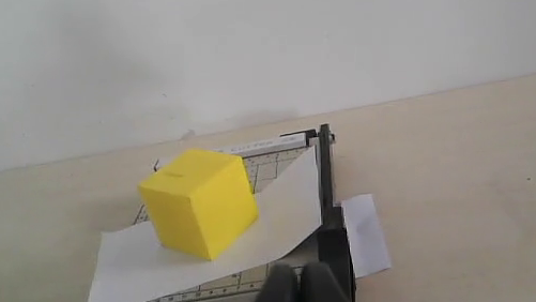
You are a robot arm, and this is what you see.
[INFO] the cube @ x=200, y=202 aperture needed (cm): 8.5
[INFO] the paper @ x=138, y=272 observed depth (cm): 42.0
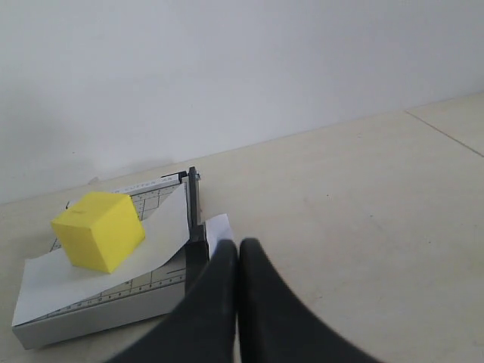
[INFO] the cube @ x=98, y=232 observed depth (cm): 38.5
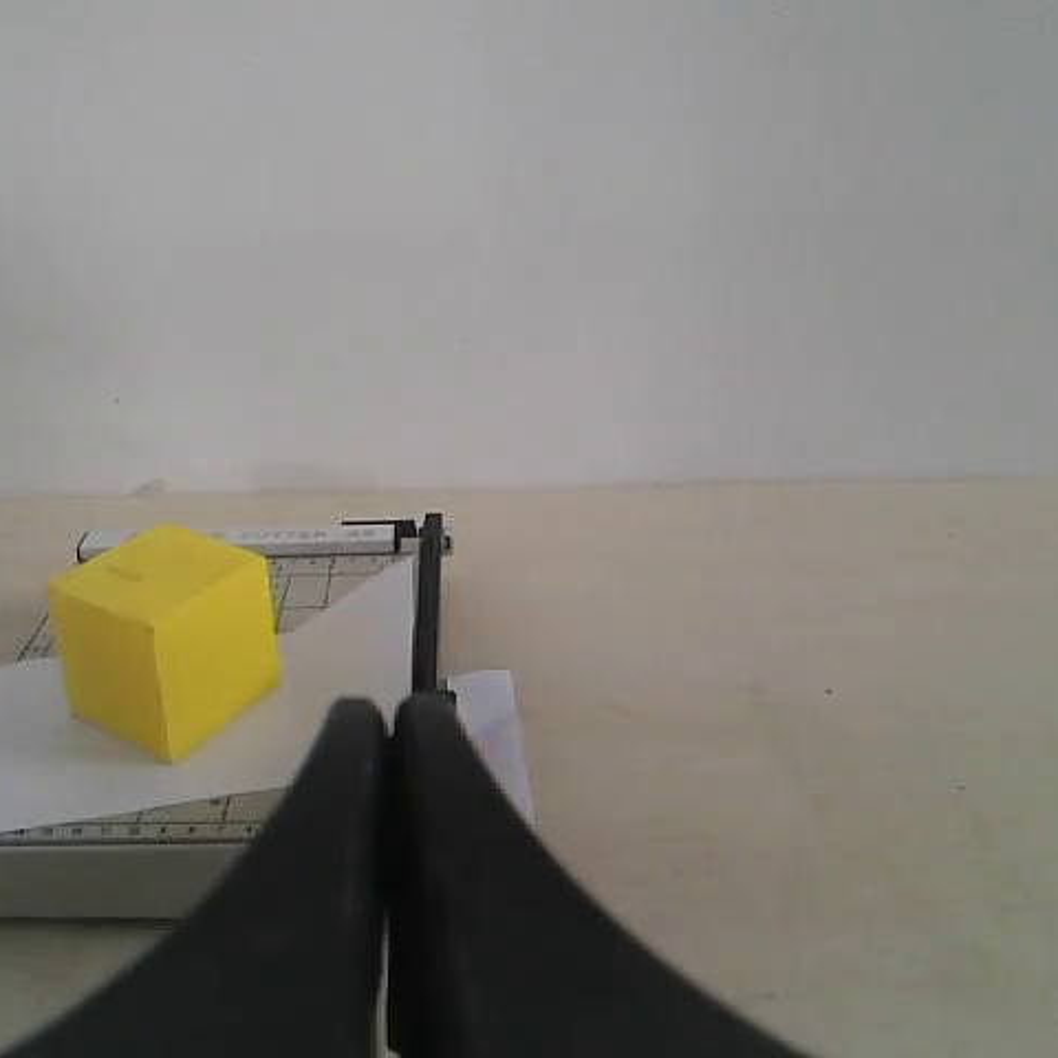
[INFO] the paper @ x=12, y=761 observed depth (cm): 41.8
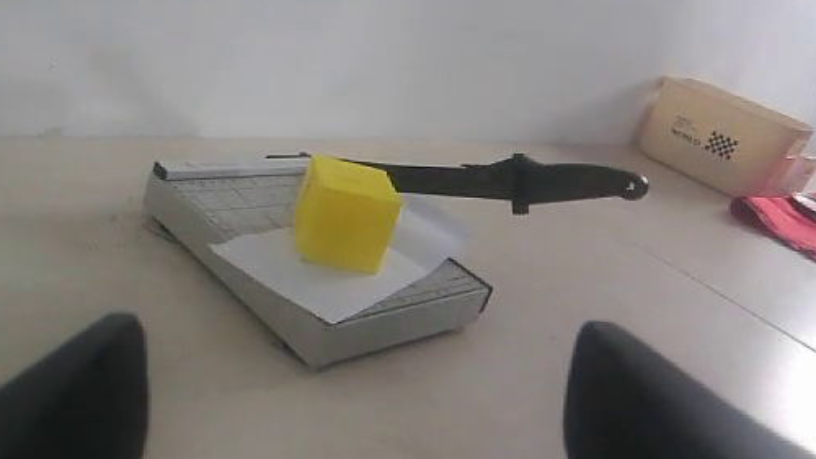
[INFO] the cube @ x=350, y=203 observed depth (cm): 55.2
